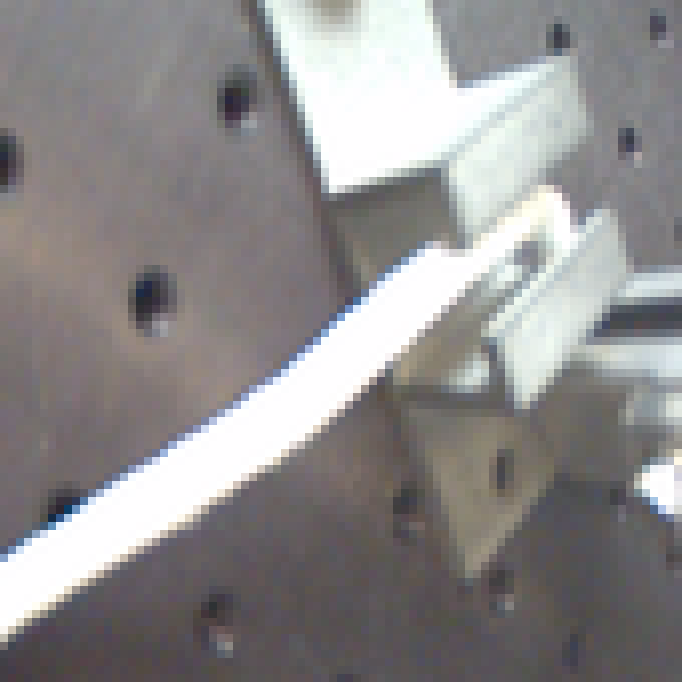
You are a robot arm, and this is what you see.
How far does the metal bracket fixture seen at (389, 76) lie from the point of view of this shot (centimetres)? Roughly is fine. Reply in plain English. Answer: The camera is 12 cm from the metal bracket fixture seen at (389, 76).
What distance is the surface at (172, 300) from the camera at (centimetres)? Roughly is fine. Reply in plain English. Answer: Roughly 11 cm.
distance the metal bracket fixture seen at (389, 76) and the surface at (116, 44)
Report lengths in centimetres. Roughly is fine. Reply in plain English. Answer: I get 4 cm.
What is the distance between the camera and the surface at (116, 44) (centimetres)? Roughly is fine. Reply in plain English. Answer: I'd say 10 cm.
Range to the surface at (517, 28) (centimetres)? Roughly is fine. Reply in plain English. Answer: Around 14 cm.
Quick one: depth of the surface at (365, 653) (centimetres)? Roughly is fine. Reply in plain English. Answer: I'd estimate 13 cm.
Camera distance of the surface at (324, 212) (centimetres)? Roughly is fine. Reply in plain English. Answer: Somewhere near 12 cm.
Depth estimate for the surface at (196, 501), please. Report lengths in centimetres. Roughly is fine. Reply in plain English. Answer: Depth: 9 cm.
